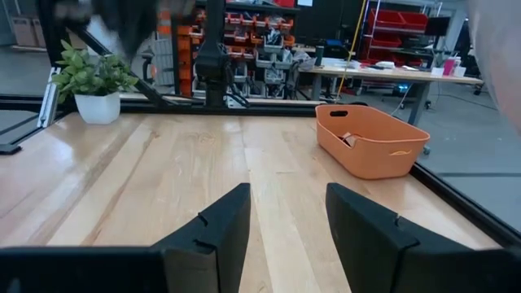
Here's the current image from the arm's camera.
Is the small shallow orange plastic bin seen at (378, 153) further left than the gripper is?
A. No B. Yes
A. No
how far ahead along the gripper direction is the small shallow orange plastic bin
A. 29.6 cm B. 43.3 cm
A. 29.6 cm
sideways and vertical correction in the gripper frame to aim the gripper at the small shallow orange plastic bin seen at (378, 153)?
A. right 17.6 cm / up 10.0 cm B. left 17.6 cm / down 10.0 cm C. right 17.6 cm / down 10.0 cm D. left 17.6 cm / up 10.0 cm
C. right 17.6 cm / down 10.0 cm
